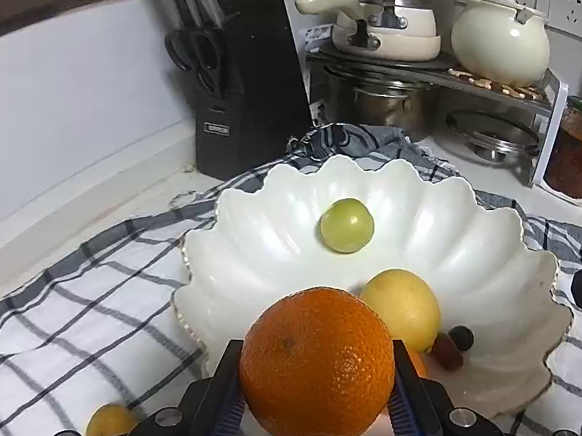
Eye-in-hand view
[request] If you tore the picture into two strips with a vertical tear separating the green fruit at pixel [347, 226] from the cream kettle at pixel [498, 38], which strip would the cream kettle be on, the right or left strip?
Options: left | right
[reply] right
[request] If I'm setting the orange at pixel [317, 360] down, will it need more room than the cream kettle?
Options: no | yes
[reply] no
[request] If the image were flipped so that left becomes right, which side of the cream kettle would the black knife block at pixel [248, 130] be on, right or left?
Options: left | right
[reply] right
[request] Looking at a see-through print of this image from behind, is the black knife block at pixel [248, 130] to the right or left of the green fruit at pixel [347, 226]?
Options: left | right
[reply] right
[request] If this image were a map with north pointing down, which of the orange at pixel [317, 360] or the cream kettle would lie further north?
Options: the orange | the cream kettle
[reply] the orange
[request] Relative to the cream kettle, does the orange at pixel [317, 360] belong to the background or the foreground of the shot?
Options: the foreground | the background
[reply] the foreground
